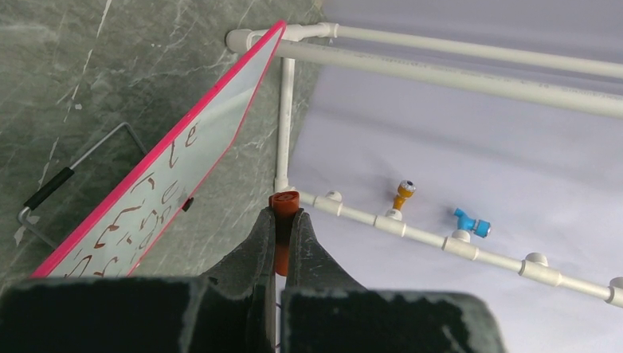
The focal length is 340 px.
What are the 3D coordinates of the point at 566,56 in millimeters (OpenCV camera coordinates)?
(517, -242, 700)

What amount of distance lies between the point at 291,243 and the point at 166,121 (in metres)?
0.435

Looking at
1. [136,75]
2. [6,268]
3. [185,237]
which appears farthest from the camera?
[185,237]

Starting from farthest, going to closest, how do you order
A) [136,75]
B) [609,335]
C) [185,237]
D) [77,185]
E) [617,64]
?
[609,335] > [617,64] > [185,237] > [136,75] > [77,185]

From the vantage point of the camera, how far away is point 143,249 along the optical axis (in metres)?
0.427

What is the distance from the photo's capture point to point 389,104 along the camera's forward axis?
0.923 metres

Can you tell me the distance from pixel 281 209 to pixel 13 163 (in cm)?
32.6

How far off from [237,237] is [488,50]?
67.1cm

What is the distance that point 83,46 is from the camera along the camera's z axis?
34.3 centimetres

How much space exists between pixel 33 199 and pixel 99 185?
0.248ft

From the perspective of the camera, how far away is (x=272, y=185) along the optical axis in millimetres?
855

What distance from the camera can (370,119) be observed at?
92.9cm

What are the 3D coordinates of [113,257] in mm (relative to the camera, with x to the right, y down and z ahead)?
(-184, 76, 313)

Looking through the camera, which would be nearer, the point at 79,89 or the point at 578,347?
the point at 79,89

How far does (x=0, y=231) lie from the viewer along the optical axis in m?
0.318

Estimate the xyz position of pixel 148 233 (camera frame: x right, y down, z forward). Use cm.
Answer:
(-19.1, 6.7, 39.8)

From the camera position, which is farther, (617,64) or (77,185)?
(617,64)

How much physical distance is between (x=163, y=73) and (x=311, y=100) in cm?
53.5

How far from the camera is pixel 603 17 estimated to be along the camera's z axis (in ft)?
2.023

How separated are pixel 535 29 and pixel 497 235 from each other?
17.69 inches

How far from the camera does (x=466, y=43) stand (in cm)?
74.7

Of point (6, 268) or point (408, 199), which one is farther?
point (408, 199)

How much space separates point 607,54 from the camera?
70.6 centimetres
